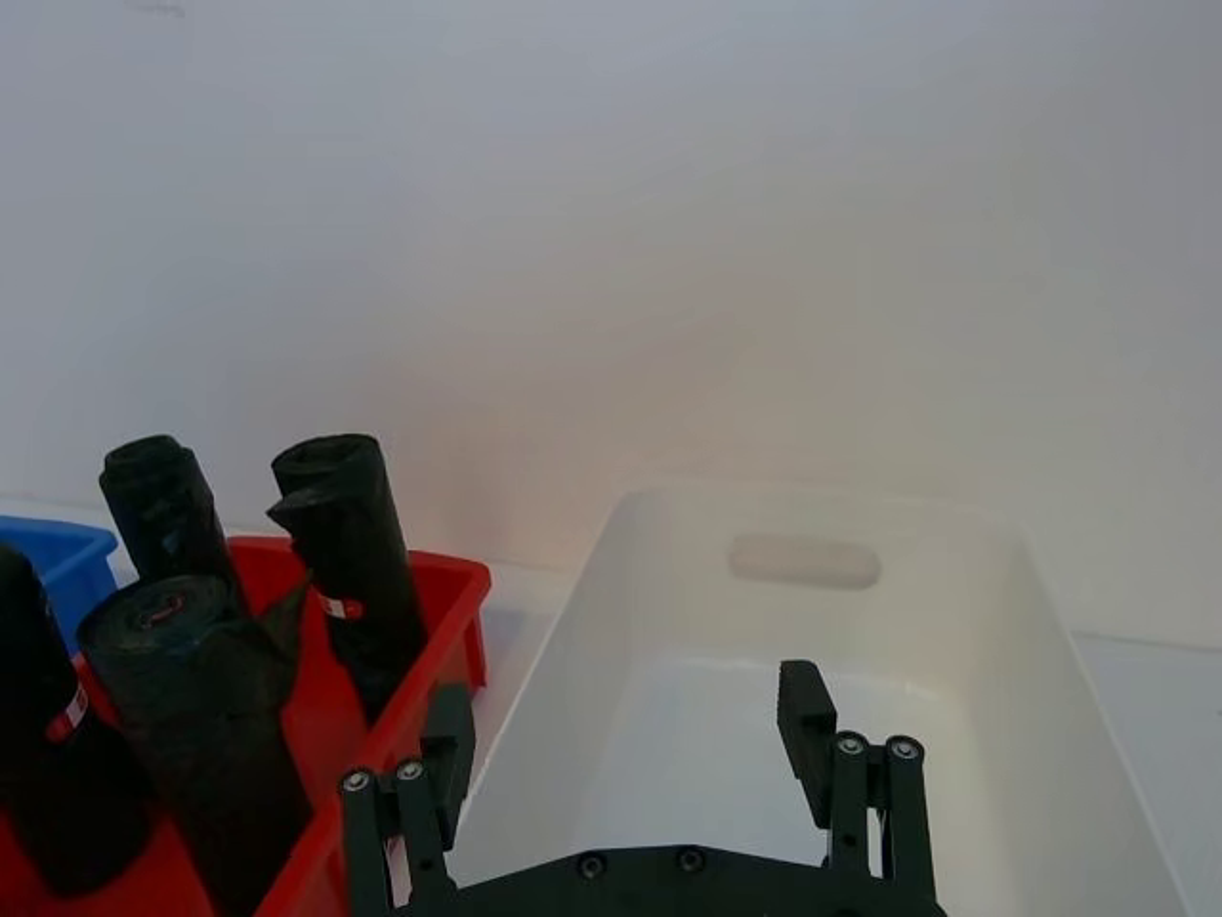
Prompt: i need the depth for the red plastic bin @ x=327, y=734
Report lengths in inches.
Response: 15.9

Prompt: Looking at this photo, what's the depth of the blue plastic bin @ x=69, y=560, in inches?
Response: 17.1

